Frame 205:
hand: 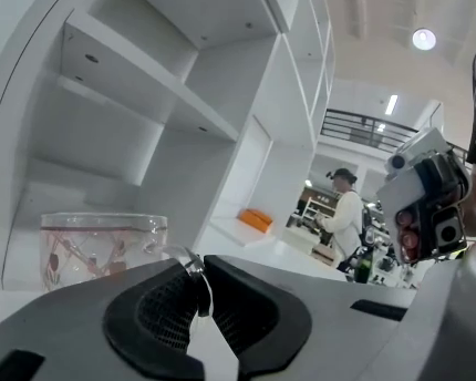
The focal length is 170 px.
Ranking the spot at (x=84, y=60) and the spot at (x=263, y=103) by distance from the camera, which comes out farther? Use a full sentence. Checking the spot at (x=84, y=60) against the spot at (x=263, y=103), the farther from the camera turns out to be the spot at (x=263, y=103).
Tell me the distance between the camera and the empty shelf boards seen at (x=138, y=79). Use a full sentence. The empty shelf boards seen at (x=138, y=79) sit 128mm from the camera.
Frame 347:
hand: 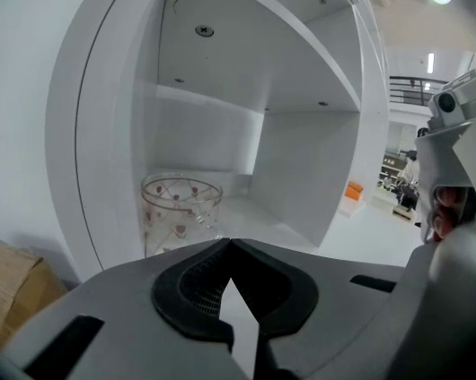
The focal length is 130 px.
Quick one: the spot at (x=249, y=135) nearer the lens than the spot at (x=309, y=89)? Nope.
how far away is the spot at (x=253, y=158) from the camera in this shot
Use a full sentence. By my estimate, the spot at (x=253, y=158) is 382mm from the camera.
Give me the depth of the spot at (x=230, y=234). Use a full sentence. The spot at (x=230, y=234) has a depth from the camera of 222mm.
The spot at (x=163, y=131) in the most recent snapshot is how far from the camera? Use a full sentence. Measured from the camera, the spot at (x=163, y=131) in the most recent snapshot is 240mm away.
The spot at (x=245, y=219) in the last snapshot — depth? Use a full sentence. In camera coordinates, the spot at (x=245, y=219) in the last snapshot has a depth of 275mm.
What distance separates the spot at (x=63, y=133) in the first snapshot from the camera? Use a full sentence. The camera sees the spot at (x=63, y=133) in the first snapshot at a depth of 204mm.
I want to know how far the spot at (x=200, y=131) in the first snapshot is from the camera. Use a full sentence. In camera coordinates, the spot at (x=200, y=131) in the first snapshot has a depth of 277mm.
